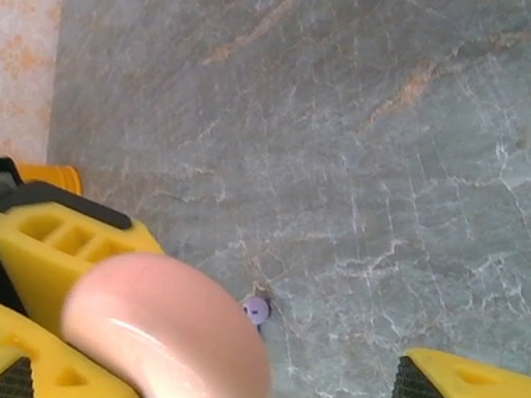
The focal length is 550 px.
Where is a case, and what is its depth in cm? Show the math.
Pixel: (171, 355)
Endpoints: (131, 385), (236, 302)
Size in pixels = √((236 − 131)² + (385 − 302)²) = 134 px
Real size ≈ 2.7 cm
Distance from the camera = focal length × real size / size in pixels = 550 × 2.7 / 134 = 11.1 cm
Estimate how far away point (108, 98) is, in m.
0.55
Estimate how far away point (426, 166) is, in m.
0.24
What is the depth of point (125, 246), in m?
0.15
